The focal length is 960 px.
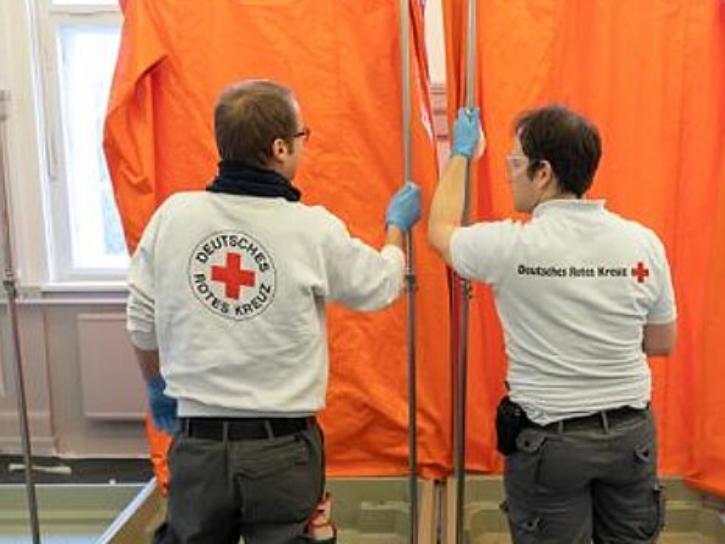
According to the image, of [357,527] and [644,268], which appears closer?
[644,268]

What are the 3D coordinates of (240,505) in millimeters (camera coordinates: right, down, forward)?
(-209, 404, 1646)

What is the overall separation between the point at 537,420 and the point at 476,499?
44.1 inches

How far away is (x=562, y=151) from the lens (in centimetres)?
170

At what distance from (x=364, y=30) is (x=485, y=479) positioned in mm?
1327

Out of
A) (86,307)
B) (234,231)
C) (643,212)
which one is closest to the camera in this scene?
(234,231)

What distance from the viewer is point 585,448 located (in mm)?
1703

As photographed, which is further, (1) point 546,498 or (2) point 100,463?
(2) point 100,463

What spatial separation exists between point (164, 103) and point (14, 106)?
1197 mm

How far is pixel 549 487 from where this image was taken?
1728 millimetres

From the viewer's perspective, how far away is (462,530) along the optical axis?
2.18 metres

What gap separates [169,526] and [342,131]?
1.31m

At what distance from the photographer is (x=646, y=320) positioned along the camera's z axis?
178 centimetres

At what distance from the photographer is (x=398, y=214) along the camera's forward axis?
188 cm

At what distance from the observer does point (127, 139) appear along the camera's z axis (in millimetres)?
2640

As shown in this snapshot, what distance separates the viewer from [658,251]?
1.75m

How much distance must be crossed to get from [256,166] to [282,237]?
0.13 m

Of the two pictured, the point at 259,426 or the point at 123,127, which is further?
the point at 123,127

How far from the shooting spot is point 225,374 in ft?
5.40

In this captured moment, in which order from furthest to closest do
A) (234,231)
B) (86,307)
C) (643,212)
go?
(86,307) → (643,212) → (234,231)

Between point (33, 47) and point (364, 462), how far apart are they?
2000mm

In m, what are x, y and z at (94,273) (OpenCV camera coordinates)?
(-1.03, 0.01, 3.76)

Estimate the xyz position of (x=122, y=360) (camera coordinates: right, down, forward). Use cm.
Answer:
(-89, 33, 362)
